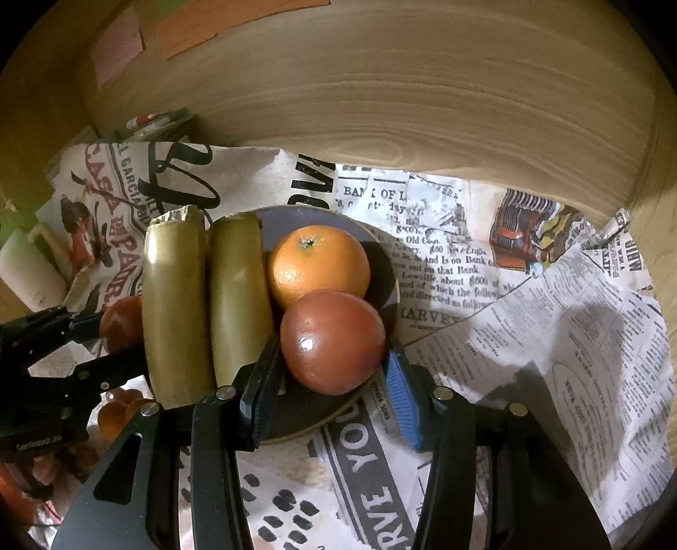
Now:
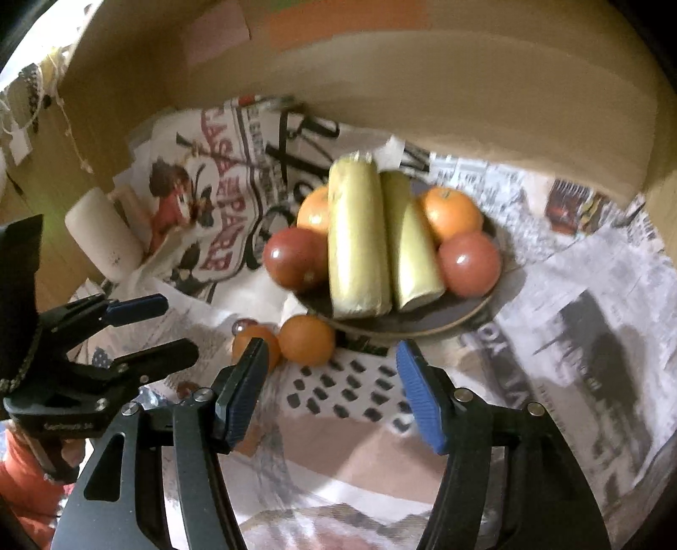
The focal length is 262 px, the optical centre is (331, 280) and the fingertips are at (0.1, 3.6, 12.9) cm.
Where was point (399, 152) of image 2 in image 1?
[291, 170]
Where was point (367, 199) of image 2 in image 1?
[175, 275]
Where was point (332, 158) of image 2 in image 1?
[211, 186]
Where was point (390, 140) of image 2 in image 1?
[279, 156]
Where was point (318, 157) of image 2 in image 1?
[197, 186]
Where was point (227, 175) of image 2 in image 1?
[115, 214]
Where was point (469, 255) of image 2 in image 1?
[318, 336]
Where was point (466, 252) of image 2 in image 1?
[314, 331]
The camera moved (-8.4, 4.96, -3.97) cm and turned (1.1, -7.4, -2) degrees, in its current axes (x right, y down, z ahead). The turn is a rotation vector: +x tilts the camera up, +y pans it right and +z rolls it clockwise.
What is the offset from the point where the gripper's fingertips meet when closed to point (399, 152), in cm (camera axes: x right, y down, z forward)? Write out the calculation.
Same point in image 1: (291, 170)
Lens distortion: too large to triangulate
Depth ≈ 27.5 cm
Right of the camera ≈ 8.0 cm
Down from the camera ≈ -15.0 cm
From the fingertips = (right, down, depth) − fingertips = (8.0, -15.0, 27.5) − (0.1, 3.6, 12.9) = (7.9, -18.6, 14.6) cm
Would the fingertips close on that exact spot? no
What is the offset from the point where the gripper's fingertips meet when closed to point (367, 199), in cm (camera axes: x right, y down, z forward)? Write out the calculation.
Same point in image 1: (175, 275)
Lens distortion: too large to triangulate
Depth ≈ 15.7 cm
Right of the camera ≈ 2.3 cm
Down from the camera ≈ -5.0 cm
From the fingertips = (right, down, depth) − fingertips = (2.3, -5.0, 15.7) − (0.1, 3.6, 12.9) = (2.2, -8.6, 2.8) cm
Would the fingertips close on that exact spot? no
